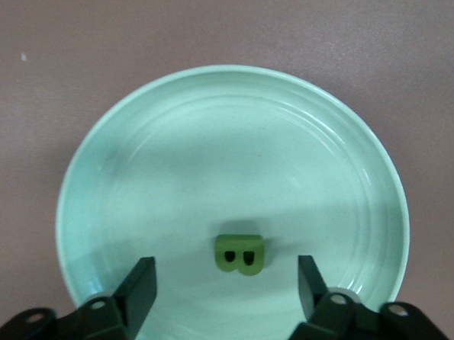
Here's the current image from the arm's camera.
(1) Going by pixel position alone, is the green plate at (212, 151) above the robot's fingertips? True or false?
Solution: True.
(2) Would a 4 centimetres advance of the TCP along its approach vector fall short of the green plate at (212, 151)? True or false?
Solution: false
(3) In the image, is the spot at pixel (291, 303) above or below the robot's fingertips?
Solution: In the image, the spot at pixel (291, 303) is below the robot's fingertips.
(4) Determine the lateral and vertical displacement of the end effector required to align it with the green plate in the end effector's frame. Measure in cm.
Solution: Shift 0.9 centimetres to the left and 6.2 centimetres up.
